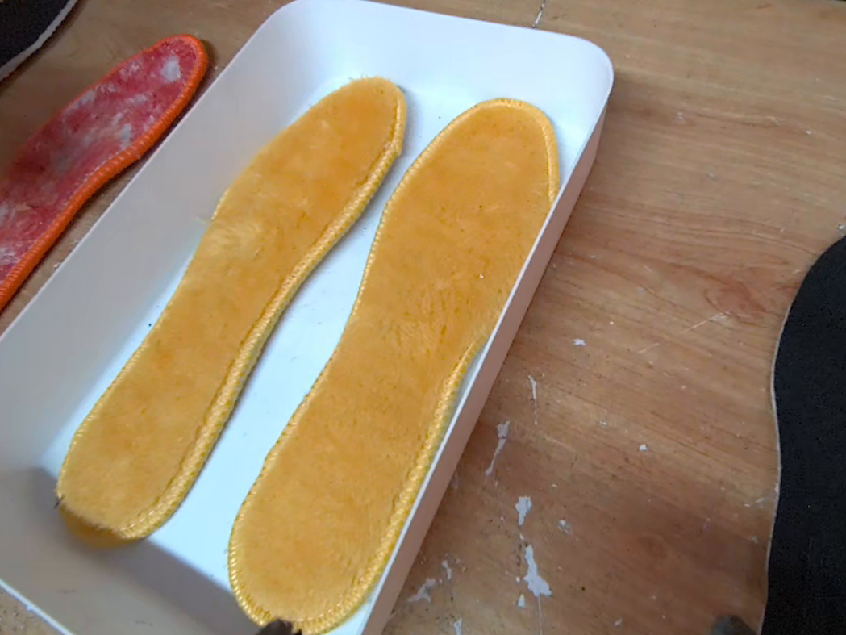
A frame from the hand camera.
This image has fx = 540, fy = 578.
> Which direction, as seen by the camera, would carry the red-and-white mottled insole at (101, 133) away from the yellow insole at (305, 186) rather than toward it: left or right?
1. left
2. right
1. left
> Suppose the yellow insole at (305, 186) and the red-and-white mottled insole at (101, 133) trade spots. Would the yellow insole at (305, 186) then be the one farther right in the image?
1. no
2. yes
1. no
